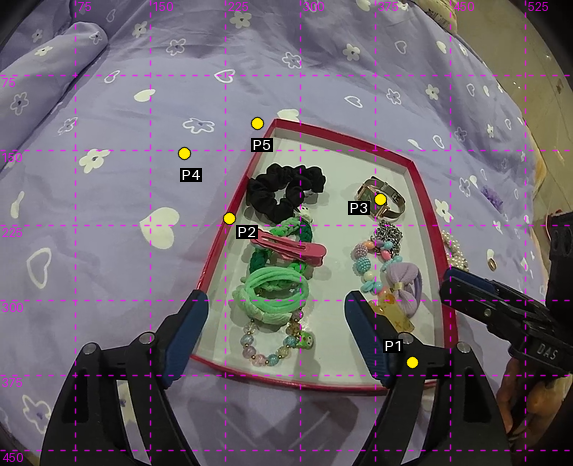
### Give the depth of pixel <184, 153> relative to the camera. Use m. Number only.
0.22

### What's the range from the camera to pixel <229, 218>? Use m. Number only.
0.17

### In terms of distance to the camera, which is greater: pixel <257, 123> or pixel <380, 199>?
pixel <257, 123>

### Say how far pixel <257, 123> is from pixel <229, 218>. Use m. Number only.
0.18

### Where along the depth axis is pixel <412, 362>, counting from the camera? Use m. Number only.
0.06

